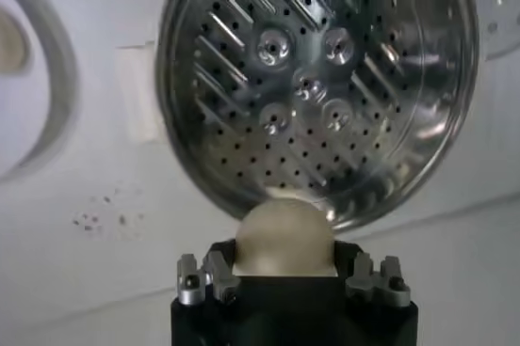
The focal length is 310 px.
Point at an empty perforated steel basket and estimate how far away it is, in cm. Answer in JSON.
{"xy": [316, 93], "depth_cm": 33.9}
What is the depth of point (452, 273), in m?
0.487
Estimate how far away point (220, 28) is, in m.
0.303
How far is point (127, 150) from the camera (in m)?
0.468
